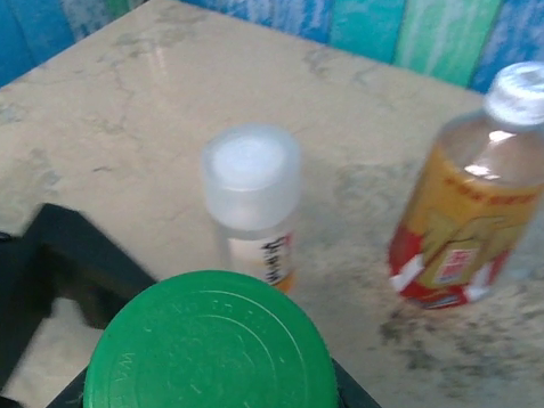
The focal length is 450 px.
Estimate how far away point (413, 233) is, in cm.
30.4
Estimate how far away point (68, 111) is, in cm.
56.8
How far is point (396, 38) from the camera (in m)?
0.54
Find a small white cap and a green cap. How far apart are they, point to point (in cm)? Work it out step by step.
Small white cap: pixel (529, 91), depth ≈ 21.3 cm
Green cap: pixel (210, 401), depth ≈ 7.0 cm
Gap across the image ≈ 18.1 cm
Depth gap = 21.3 - 7.0 = 14.3 cm
Straight-line distance = √(gap across the image² + depth gap²) = √(18.1² + 14.3²) = 23.1 cm
